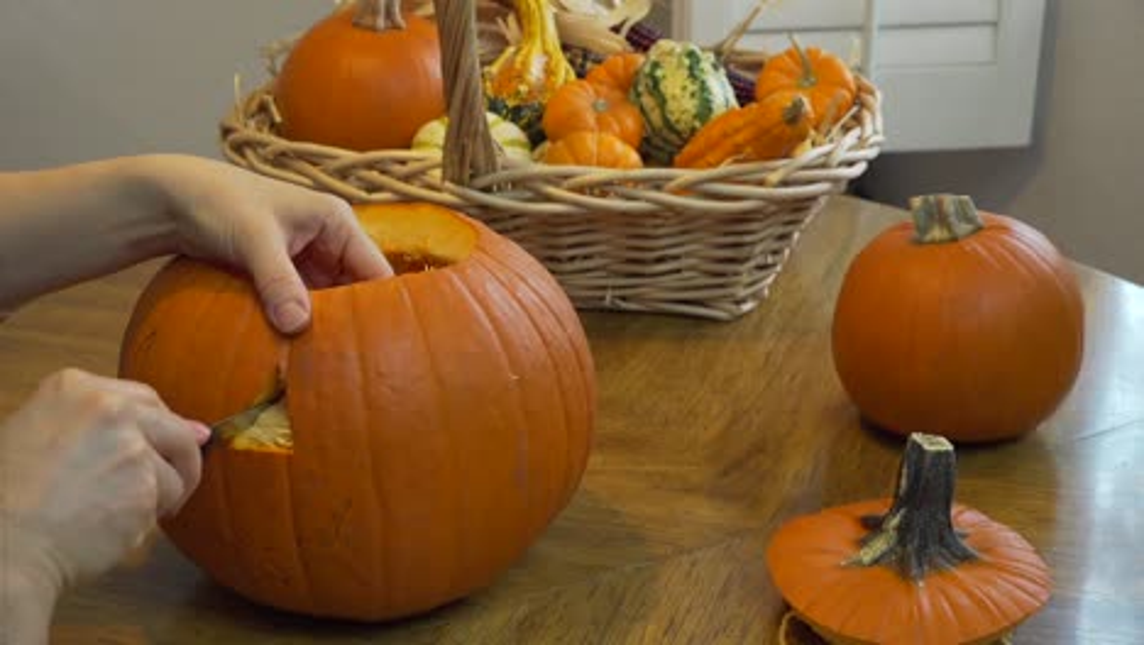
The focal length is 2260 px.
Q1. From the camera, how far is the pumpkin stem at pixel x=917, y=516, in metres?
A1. 1.29 m

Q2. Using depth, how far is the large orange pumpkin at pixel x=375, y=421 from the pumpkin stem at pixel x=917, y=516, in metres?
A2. 0.31 m

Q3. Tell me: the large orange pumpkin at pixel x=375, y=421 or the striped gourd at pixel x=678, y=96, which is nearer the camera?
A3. The large orange pumpkin

